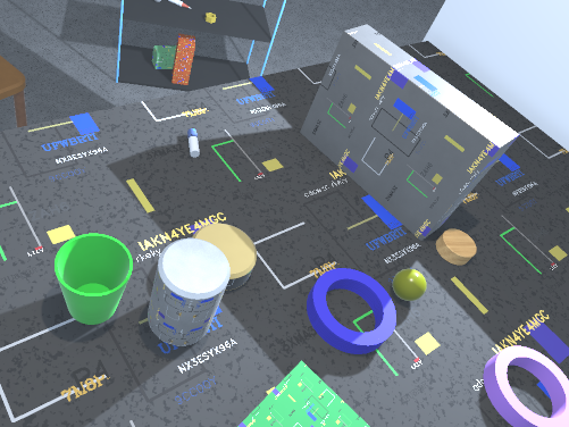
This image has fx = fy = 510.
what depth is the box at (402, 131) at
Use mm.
743
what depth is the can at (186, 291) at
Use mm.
482
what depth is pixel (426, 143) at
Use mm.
725
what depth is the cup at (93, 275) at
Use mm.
563
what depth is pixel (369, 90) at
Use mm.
753
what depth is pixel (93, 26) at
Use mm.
2266
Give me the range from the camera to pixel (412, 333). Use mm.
676
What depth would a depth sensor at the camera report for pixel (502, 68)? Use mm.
1147
